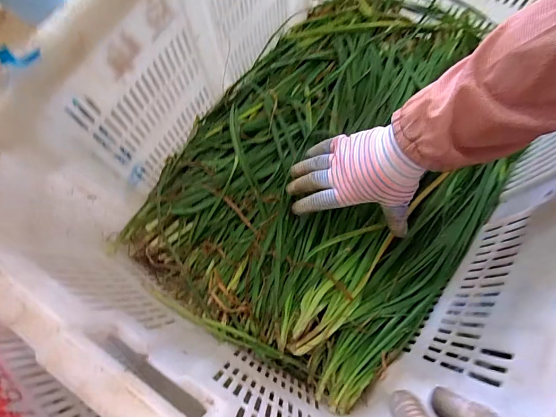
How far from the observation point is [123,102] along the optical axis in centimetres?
38.1

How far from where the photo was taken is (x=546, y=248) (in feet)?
0.943

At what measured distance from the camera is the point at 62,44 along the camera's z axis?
285mm

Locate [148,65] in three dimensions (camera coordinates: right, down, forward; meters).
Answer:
(-0.152, -0.167, 0.383)

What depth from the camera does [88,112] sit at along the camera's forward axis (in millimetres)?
346

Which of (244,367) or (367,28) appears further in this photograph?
(367,28)

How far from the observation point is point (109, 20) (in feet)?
1.014

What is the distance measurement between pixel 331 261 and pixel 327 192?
3.78 inches

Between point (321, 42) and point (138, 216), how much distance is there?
1.327 feet

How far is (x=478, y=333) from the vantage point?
31.0 cm

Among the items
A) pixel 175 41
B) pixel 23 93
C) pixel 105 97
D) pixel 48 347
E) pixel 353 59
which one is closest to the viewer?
pixel 48 347

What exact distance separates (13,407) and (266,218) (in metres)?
0.315

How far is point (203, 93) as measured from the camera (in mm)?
515

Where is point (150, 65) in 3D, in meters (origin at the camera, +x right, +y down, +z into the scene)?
(-0.151, -0.169, 0.385)

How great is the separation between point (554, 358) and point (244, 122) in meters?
0.424

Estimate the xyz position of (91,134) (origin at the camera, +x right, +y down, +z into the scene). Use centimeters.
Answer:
(-20.7, -8.2, 36.2)

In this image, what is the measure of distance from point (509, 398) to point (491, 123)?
0.659 feet

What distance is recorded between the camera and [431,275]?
0.427 metres

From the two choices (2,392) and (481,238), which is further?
(481,238)

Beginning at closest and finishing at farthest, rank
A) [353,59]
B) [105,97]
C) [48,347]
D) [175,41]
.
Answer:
1. [48,347]
2. [105,97]
3. [175,41]
4. [353,59]

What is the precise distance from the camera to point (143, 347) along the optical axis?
0.882ft

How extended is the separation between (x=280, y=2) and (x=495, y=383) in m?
0.593

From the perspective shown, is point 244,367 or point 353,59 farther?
point 353,59
